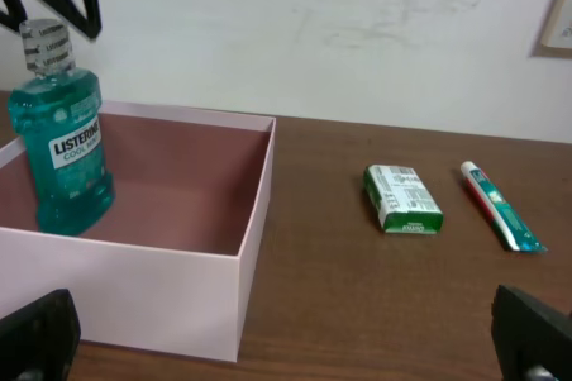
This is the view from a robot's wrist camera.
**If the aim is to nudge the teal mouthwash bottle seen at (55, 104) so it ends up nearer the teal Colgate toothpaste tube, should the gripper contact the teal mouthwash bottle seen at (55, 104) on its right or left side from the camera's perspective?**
left

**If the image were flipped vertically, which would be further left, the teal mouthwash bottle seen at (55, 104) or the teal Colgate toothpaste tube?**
the teal mouthwash bottle

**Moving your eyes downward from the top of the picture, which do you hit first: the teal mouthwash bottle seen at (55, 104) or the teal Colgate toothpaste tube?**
the teal mouthwash bottle

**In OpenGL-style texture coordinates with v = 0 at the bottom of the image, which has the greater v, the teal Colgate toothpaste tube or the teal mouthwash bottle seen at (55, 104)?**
the teal mouthwash bottle

